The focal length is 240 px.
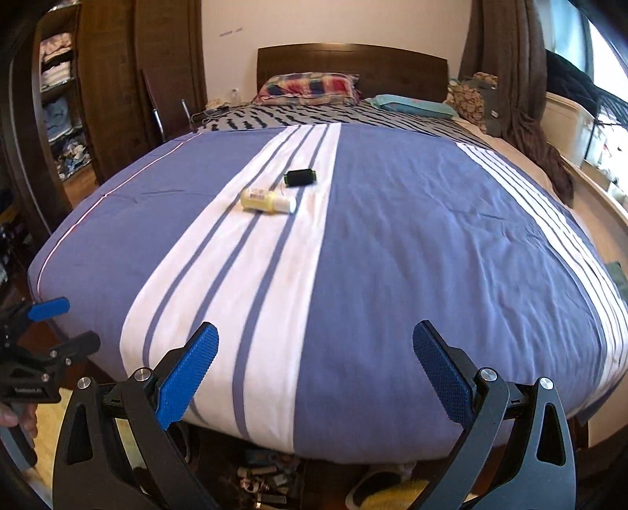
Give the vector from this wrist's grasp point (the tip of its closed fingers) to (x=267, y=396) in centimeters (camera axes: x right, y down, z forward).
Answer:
(-3.7, 7.3, 3.7)

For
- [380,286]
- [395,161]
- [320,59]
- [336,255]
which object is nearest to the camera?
[380,286]

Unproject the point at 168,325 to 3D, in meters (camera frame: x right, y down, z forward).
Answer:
(-0.143, 0.066, 0.201)

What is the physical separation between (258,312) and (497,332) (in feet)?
0.77

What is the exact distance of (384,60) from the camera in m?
1.28

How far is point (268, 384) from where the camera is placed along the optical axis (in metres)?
0.17

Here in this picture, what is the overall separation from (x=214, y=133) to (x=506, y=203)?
99.5cm

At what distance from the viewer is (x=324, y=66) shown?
1384 mm

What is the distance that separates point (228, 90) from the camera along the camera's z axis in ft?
5.36

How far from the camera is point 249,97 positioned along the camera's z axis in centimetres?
164.8

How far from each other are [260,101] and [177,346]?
62.61 inches

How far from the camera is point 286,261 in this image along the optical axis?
0.26 meters

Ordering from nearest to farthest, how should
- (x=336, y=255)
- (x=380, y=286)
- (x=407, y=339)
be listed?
(x=407, y=339) < (x=380, y=286) < (x=336, y=255)

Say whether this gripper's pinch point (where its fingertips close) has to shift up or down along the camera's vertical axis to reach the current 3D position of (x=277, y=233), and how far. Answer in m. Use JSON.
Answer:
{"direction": "up", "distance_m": 0.068}

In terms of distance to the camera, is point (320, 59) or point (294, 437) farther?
point (320, 59)

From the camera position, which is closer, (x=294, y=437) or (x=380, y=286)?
(x=294, y=437)

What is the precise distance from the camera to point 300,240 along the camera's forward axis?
28.9cm

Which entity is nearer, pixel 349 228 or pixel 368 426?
pixel 368 426

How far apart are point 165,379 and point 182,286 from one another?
0.20m

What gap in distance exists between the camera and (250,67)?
4.861ft

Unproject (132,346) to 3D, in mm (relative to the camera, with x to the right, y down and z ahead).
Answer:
(-189, 93, 188)

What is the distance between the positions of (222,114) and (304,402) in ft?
6.12

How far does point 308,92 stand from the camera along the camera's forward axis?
1.26m

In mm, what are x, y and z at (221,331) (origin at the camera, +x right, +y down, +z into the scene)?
(-81, 65, 196)

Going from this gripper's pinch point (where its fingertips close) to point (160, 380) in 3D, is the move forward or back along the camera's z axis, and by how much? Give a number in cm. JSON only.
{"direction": "back", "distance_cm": 6.9}

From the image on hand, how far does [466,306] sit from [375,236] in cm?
13.7

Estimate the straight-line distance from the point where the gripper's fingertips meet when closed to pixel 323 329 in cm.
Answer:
7.2
